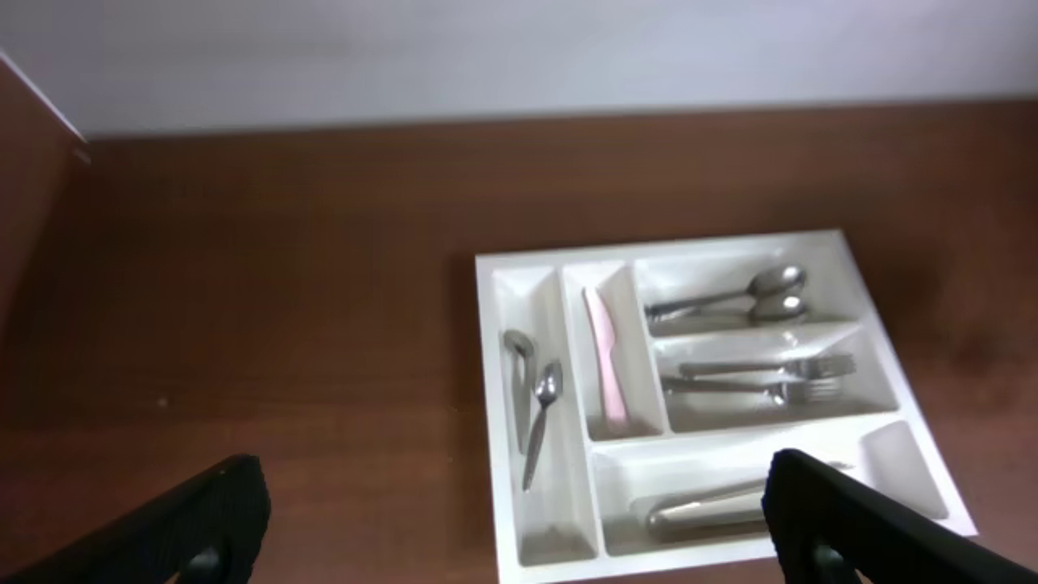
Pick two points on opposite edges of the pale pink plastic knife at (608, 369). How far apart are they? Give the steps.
True size ≈ 16.8 cm
Edges: (594, 288), (619, 430)
Apparent size = √((619 − 594)² + (430 − 288)²) = 144 px
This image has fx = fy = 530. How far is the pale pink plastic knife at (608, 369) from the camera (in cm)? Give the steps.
Distance from the camera = focal length × true size / apparent size = 530 × 16.8 / 144 = 61.8 cm
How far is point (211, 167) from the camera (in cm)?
70.5
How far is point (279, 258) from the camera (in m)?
0.64
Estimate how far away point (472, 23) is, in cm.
63.1
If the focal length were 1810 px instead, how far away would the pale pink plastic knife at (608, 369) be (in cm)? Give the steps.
Distance from the camera = focal length × true size / apparent size = 1810 × 16.8 / 144 = 211.2 cm
